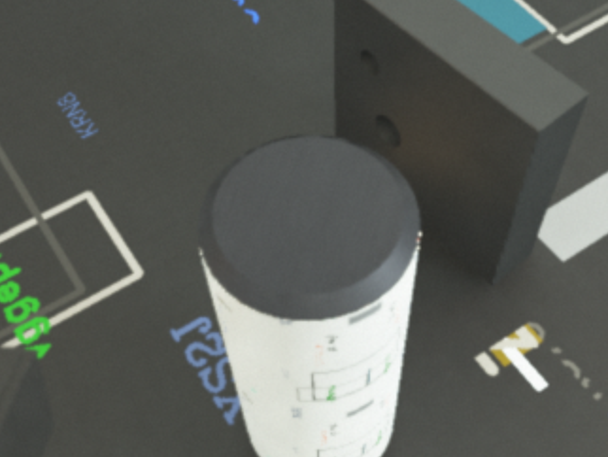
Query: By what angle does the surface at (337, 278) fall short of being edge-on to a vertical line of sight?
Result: 89°.
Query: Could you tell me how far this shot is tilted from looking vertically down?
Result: 34°.
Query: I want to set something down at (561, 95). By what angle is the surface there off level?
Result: 0°.
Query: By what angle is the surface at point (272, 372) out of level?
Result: 90°.
